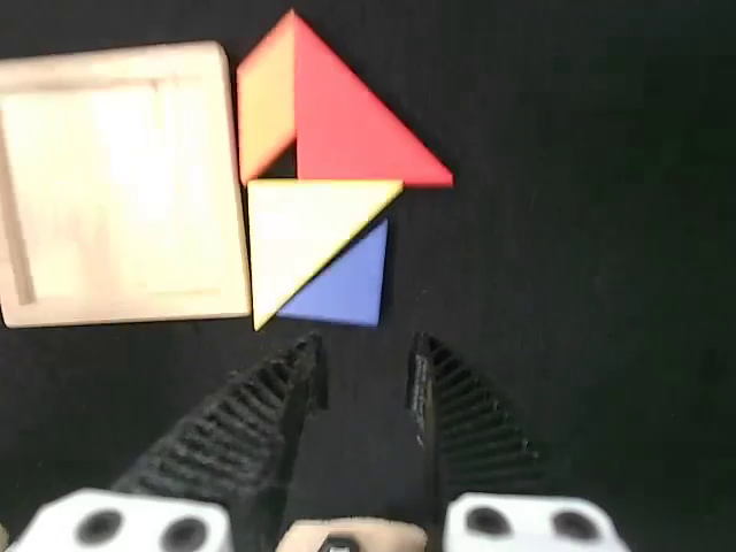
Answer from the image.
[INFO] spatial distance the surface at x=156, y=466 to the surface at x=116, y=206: 0.192 m
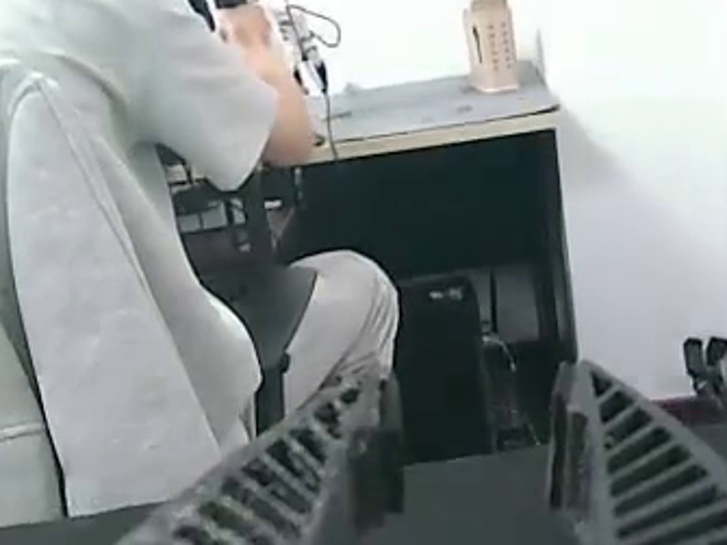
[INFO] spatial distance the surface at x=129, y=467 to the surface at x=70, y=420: 0.051 m
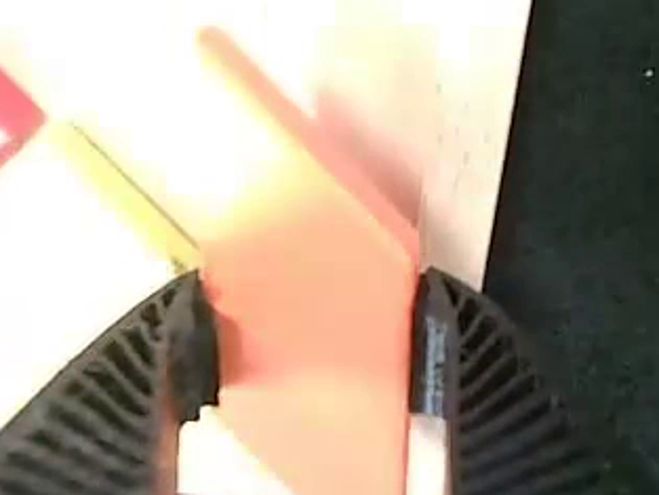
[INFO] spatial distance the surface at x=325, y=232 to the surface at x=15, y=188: 0.049 m
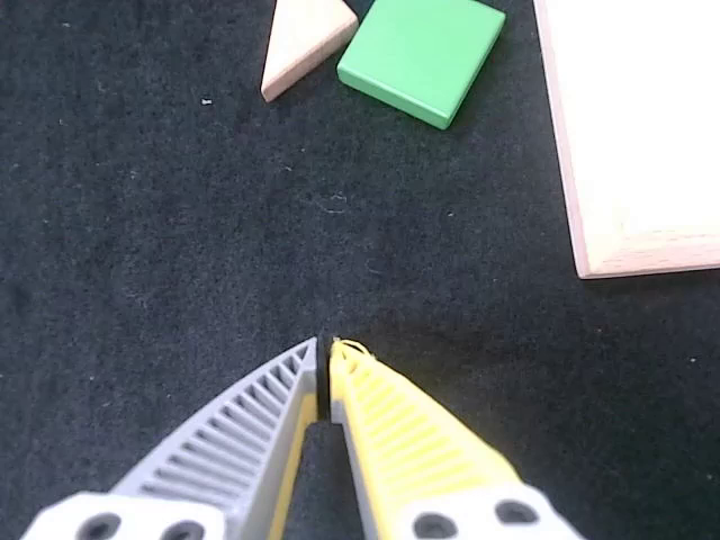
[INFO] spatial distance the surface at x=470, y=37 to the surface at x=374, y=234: 0.060 m
